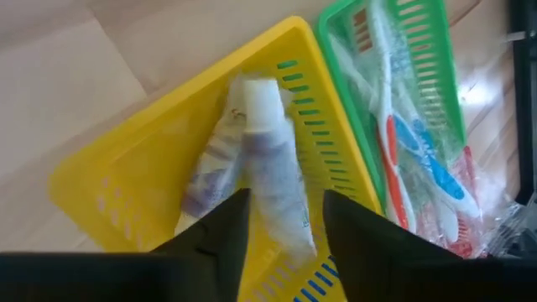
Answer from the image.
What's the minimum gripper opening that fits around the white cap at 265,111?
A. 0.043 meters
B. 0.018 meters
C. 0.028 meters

B

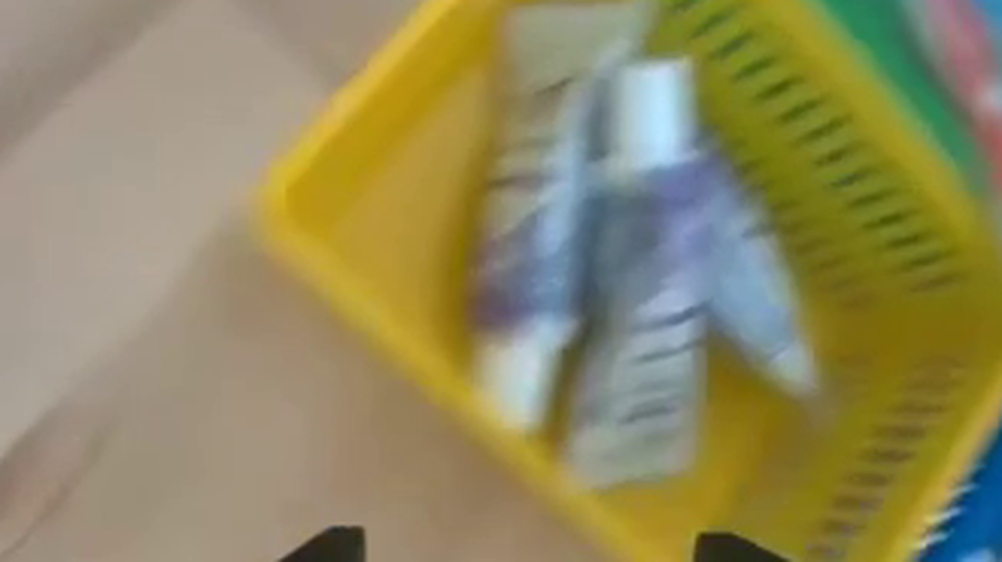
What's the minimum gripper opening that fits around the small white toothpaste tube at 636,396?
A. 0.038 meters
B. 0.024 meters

B

